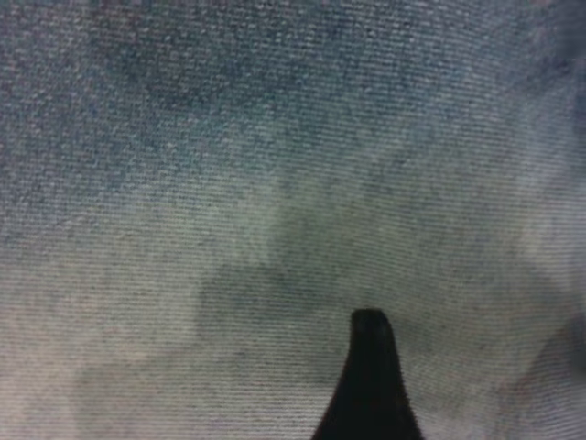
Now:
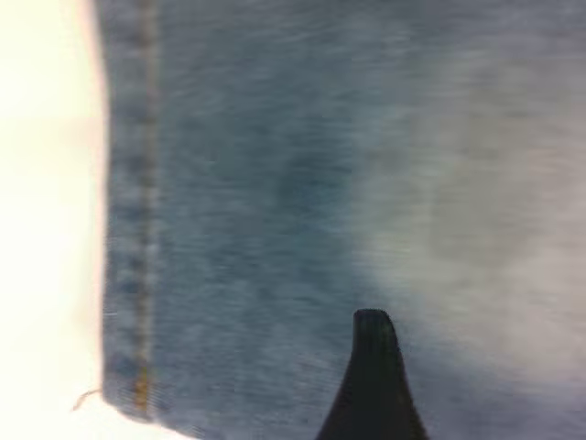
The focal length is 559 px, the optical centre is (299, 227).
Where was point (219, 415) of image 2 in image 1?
out of view
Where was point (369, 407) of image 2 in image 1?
on the gripper
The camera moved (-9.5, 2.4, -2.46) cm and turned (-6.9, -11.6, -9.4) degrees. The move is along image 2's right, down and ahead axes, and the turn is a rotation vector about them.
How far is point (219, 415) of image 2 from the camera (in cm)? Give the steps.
Match in image 1: out of view, so can't triangulate
Depth ≈ 18.1 cm
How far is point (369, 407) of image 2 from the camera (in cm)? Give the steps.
Match in image 1: it moves with the camera, so can't triangulate
Depth ≈ 8.7 cm
